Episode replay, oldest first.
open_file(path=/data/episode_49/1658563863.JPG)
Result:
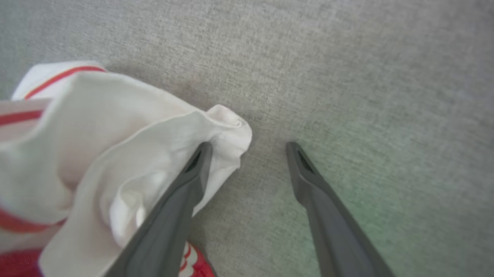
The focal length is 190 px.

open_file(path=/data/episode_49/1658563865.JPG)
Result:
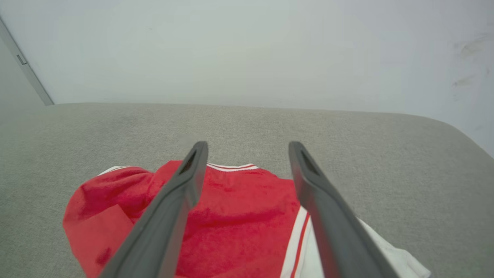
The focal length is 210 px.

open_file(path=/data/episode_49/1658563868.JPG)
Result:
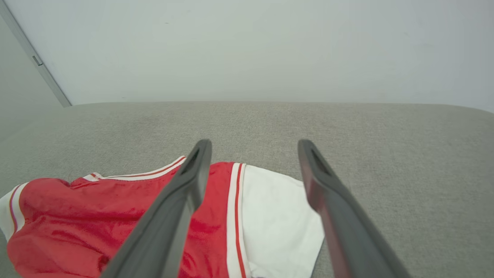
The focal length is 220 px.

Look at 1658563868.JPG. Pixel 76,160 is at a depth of 38 centimetres.
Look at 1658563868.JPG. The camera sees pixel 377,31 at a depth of 48 centimetres.
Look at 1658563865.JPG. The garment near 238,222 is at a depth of 23 centimetres.
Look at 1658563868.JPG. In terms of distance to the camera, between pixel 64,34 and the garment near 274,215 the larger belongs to pixel 64,34.
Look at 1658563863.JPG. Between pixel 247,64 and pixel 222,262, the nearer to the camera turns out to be pixel 247,64.
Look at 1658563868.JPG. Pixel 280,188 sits 27 centimetres from the camera.
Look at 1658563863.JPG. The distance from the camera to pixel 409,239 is 9 centimetres.
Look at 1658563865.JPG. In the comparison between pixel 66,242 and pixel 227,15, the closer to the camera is pixel 66,242.
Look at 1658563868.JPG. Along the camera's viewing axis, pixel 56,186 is 28 centimetres out.
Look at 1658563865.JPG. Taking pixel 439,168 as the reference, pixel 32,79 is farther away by 43 centimetres.
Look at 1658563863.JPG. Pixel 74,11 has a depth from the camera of 12 centimetres.
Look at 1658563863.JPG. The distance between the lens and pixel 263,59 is 9 centimetres.
